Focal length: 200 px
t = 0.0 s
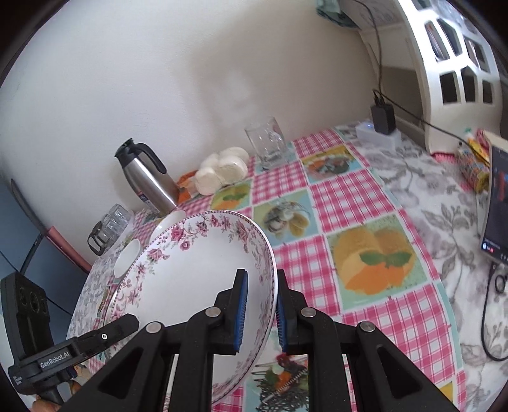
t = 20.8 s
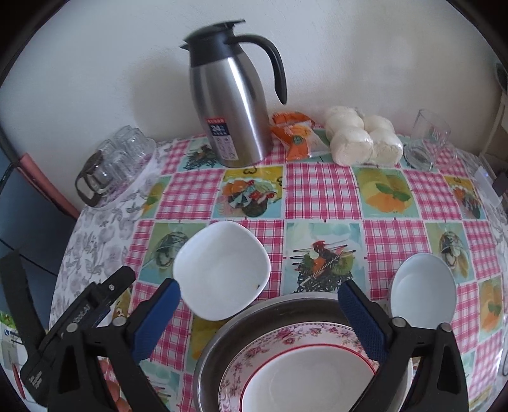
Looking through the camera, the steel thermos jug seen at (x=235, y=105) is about 267 millimeters away.
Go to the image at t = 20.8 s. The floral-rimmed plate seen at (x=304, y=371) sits 163 millimeters from the camera.
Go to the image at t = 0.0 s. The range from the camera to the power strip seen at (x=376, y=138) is 352 millimeters.
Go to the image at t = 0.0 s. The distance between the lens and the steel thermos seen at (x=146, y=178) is 517 millimeters.
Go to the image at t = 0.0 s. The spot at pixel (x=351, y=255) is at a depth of 235 millimeters.
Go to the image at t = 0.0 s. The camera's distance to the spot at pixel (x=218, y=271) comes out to 166 millimeters.
